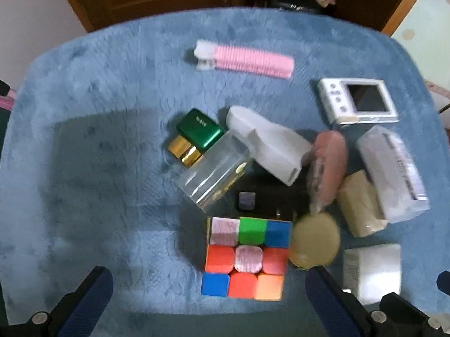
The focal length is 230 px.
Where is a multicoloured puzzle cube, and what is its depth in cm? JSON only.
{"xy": [246, 257], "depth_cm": 14.3}
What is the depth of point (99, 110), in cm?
22.0
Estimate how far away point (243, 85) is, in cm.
21.5
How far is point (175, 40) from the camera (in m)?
0.23
